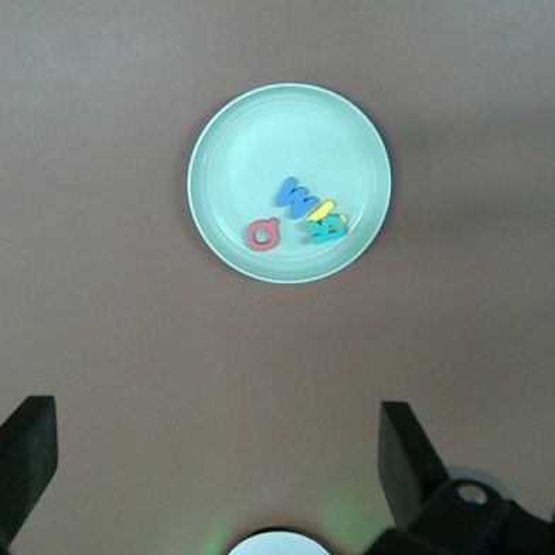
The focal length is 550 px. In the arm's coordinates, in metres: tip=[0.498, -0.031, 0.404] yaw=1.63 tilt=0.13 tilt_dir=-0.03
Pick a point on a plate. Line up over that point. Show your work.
Plate: pixel (290, 181)
Where the gripper would land: (247, 196)
Gap right in the picture ≈ 0.044 m
Gap up in the picture ≈ 0.015 m
Picture right, in the arm's axes = (cos(yaw), sin(yaw)) = (cos(1.63), sin(1.63)) = (-0.059, 0.998)
Picture up, in the arm's axes = (-sin(yaw), cos(yaw)) = (-0.998, -0.059)
Move = gap right × picture right + gap up × picture up = 0.044 × (-0.059, 0.998) + 0.015 × (-0.998, -0.059) = (-0.018, 0.043) m
New position = tip + move = (0.498, -0.031) + (-0.018, 0.043) = (0.480, 0.012) m
Length of the move = √((-0.018)² + 0.043²) = 0.047 m
Lined up to begin with (within 0.02 m)? 0.047 ≥ 0.02, so no
